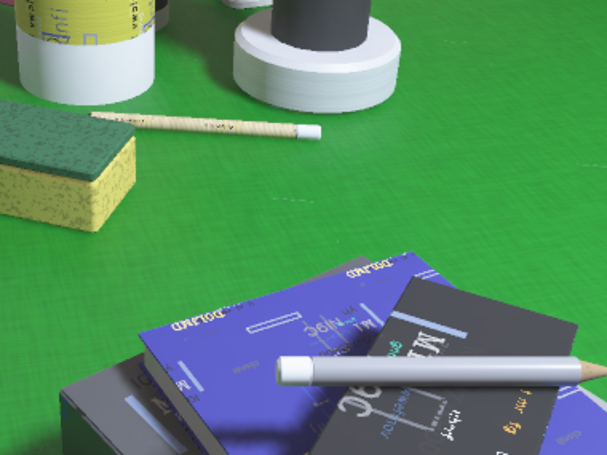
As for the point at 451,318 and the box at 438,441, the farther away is the point at 451,318.
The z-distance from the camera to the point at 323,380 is 29.6 cm.
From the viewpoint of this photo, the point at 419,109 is 67.3 cm away.
